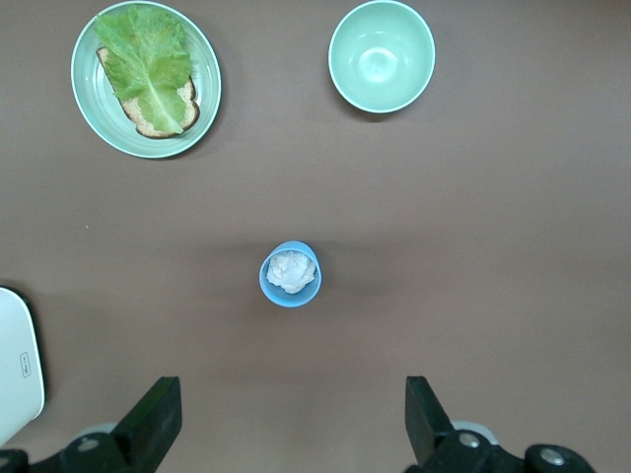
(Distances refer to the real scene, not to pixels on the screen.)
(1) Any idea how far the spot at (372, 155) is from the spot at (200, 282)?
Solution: about 32.5 cm
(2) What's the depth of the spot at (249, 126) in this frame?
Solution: about 54.6 cm
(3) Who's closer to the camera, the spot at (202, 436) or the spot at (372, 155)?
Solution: the spot at (372, 155)
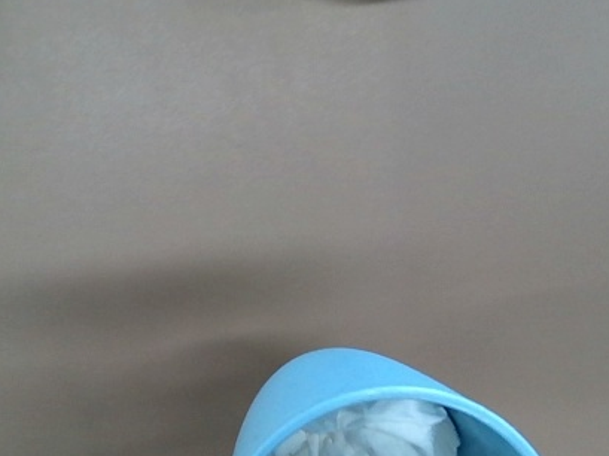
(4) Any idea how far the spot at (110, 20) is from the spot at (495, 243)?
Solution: about 24.0 cm
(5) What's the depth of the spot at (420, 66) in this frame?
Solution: about 32.2 cm
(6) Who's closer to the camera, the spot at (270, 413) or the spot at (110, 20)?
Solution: the spot at (270, 413)
